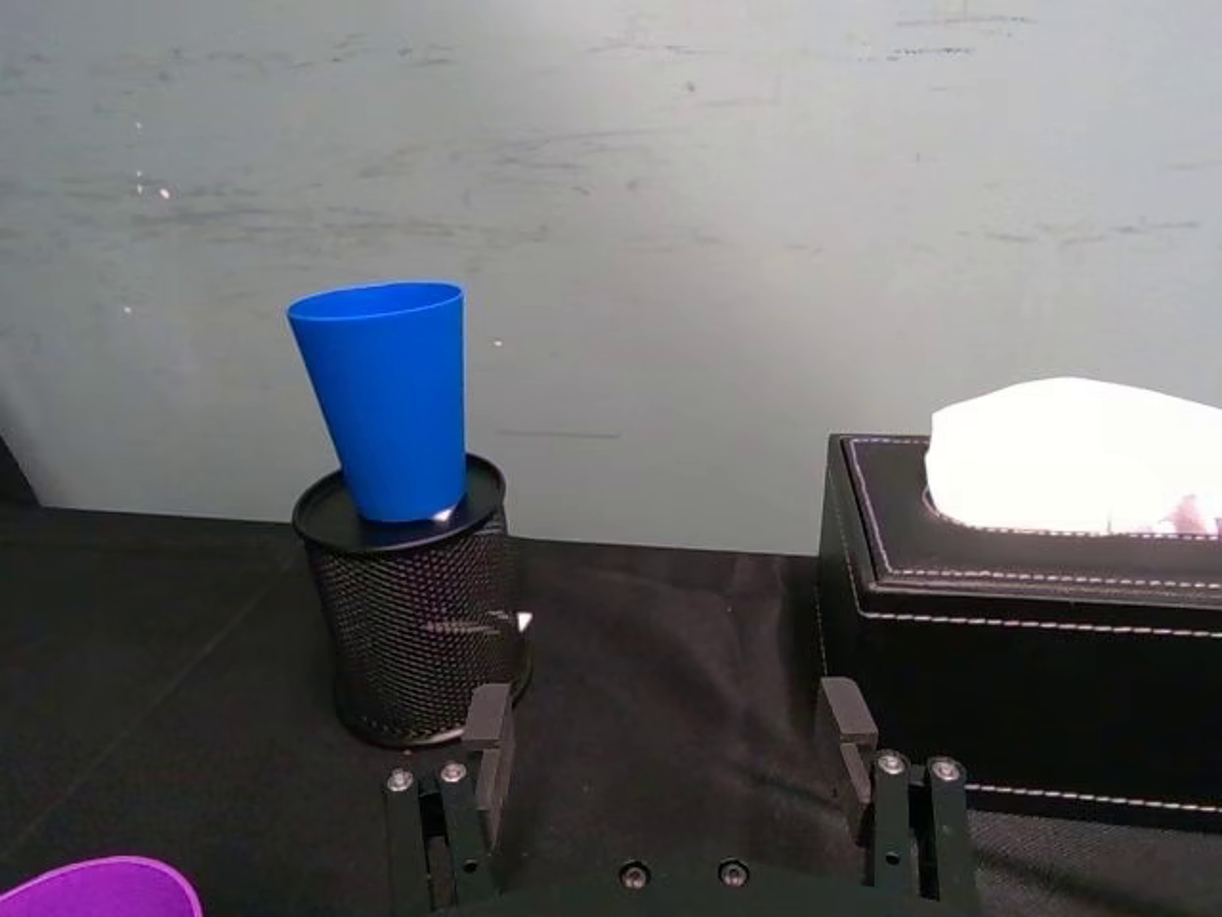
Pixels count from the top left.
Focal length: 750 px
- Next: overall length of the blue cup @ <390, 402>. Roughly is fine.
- 95 millimetres
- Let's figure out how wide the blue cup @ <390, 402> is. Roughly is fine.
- 51 millimetres
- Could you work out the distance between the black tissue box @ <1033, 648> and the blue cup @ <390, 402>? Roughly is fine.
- 228 millimetres
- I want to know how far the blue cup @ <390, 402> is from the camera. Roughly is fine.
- 261 millimetres
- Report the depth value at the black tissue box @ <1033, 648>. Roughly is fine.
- 239 millimetres
